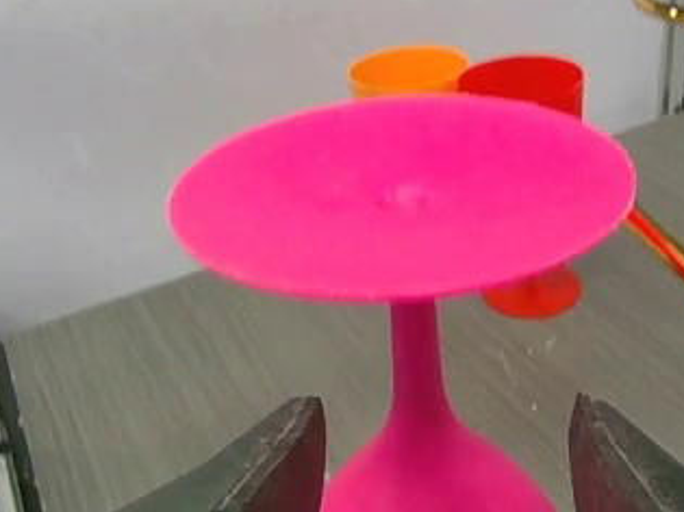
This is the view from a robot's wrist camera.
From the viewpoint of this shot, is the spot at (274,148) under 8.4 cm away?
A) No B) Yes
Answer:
A
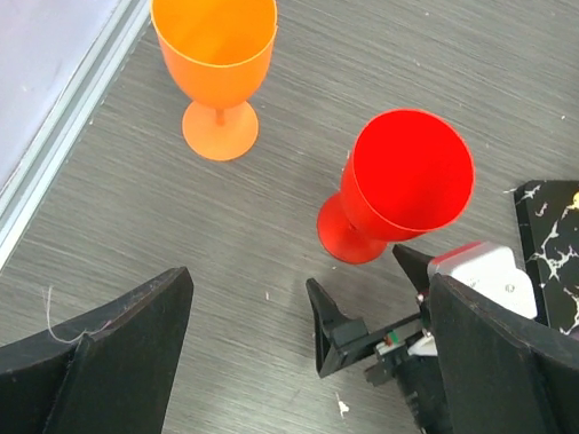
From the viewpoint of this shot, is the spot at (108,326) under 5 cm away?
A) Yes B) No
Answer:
B
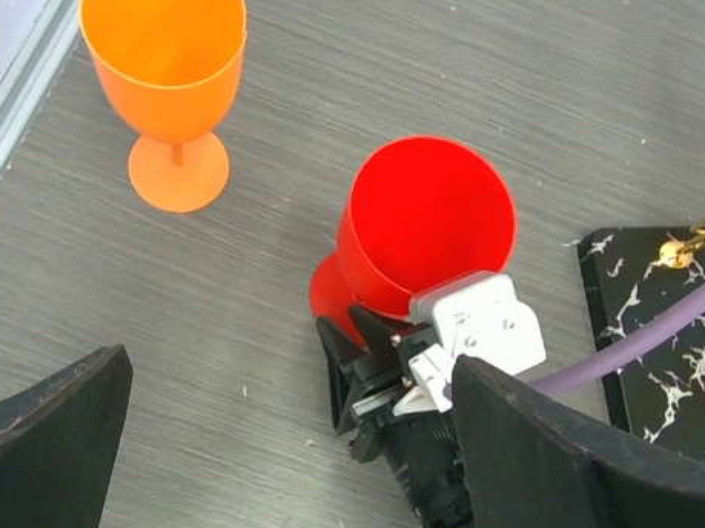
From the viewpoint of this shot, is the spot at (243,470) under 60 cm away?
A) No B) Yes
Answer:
B
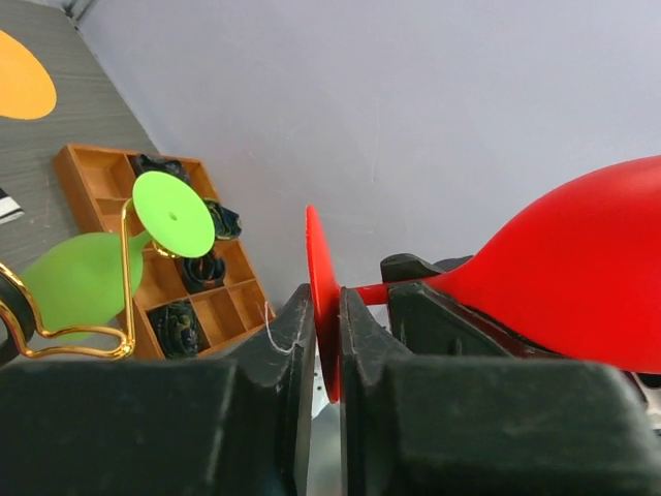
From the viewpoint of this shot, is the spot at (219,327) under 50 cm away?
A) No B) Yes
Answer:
A
